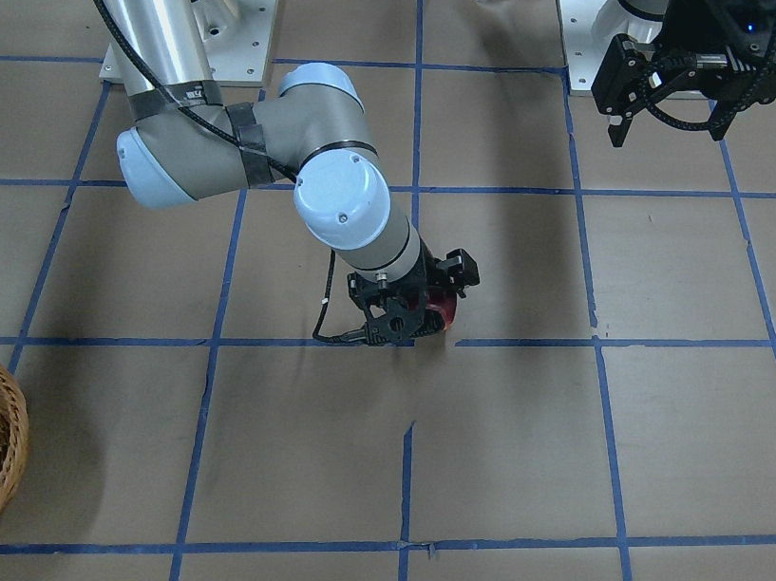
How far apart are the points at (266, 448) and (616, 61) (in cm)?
58.4
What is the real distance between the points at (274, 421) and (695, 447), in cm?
51.0
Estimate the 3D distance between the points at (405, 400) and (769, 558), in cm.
45.3
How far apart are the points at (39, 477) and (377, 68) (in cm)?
73.0
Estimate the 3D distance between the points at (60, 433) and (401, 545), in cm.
42.0
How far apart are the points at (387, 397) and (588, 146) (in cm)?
49.3
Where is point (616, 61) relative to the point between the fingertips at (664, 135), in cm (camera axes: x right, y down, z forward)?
-6.1, -4.2, -8.4
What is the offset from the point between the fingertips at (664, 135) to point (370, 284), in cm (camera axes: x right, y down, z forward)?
-27.2, 13.7, 9.1
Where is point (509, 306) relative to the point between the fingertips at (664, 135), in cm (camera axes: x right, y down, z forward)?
-11.6, 17.9, 30.6
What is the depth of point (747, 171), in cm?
101.4
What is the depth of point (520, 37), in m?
1.135
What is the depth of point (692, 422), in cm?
82.1
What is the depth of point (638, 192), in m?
0.986
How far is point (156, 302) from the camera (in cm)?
86.5
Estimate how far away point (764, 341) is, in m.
0.874
